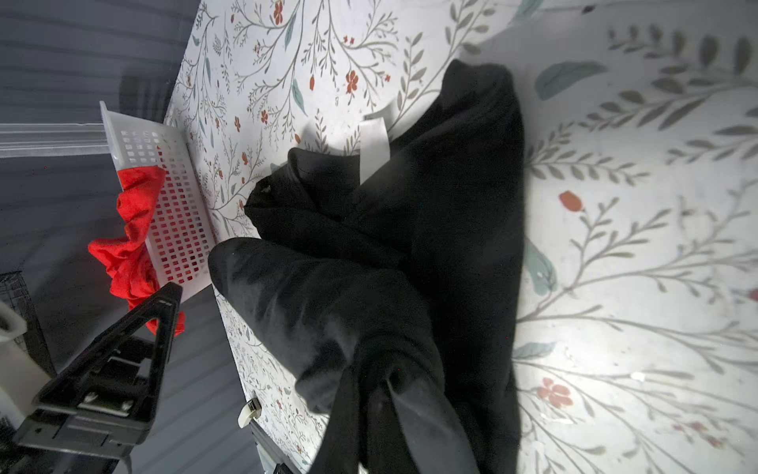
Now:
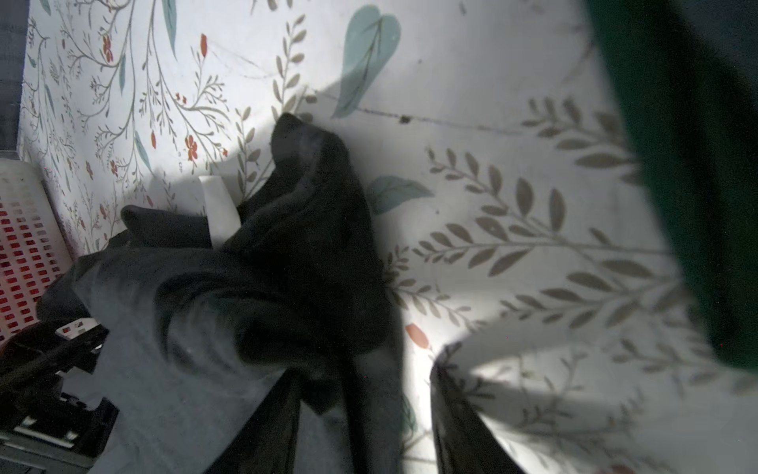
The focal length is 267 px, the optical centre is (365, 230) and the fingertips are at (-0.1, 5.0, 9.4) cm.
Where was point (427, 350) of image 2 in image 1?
[579, 212]
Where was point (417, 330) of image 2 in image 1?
[571, 196]
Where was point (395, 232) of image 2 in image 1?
[561, 112]
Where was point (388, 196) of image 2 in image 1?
[558, 81]
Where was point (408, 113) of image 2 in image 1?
[593, 3]
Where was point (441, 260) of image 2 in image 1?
[607, 126]
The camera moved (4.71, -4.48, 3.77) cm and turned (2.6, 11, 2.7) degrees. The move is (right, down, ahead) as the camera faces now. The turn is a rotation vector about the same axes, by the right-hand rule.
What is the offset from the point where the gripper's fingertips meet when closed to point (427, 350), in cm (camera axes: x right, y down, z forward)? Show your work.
In image 1: (579, 212)
Lens distortion: small
With the camera's turn undone = (579, 212) rotated by (-2.6, -11, -2.7) degrees = (504, 218)
Shift in y = 218 - 350 = -132 px
Pixels from centre = 218 - 230 = -12 px
Depth = (focal length · move down - pixels from centre · move ahead) / shift = (267 · (-4.48) - (-12) · 3.77) / (-132) = (-1196.16 - (-45.24)) / (-132) = -1150.92 / (-132) = 8.7 cm
Right of the camera ≈ 2.0 cm
Down from the camera ≈ 3.7 cm
From the fingertips = (right, down, depth) - fingertips = (2.0, 3.7, 8.7) - (-0.1, 5.0, 9.4) = (2.1, -1.3, -0.7) cm
If I closed now, would that point be between the fingertips? maybe
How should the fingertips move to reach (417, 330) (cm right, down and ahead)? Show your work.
In image 1: (571, 196)
Lens distortion: small
With the camera's turn undone = (571, 196) rotated by (-2.6, -11, -2.7) degrees = (497, 204)
Shift in y = 204 - 330 = -126 px
Pixels from centre = 204 - 230 = -26 px
Depth = (focal length · move down - pixels from centre · move ahead) / shift = (267 · (-4.48) - (-26) · 3.77) / (-126) = (-1196.16 - (-98.02)) / (-126) = -1098.14 / (-126) = 8.7 cm
Right of the camera ≈ 1.7 cm
Down from the camera ≈ 3.1 cm
From the fingertips = (right, down, depth) - fingertips = (1.7, 3.1, 8.7) - (-0.1, 5.0, 9.4) = (1.8, -1.9, -0.7) cm
If I closed now, would that point be between the fingertips? no
